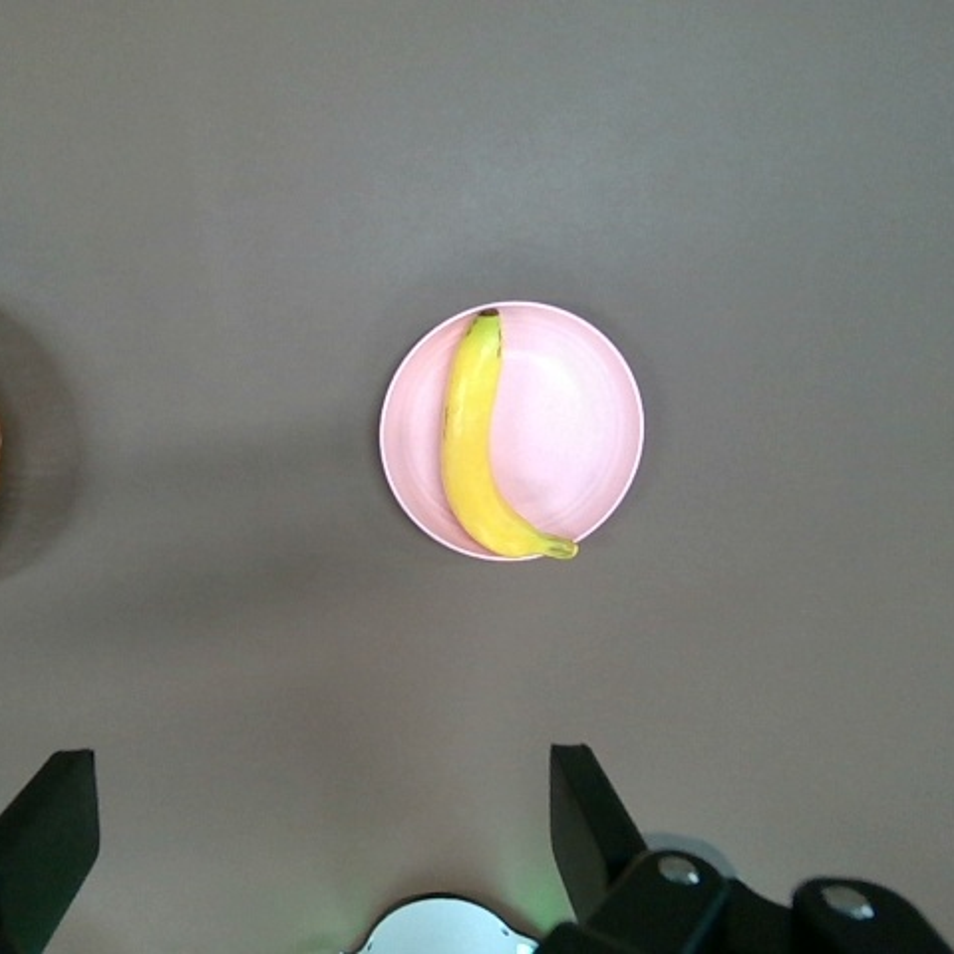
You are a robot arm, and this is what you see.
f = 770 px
1. Does the ray from the fingers go within 2 inches of the banana? True or false?
False
2. Tell me whether the jaws would still fall short of the banana once pushed 7 inches along their axis. True or false?
True
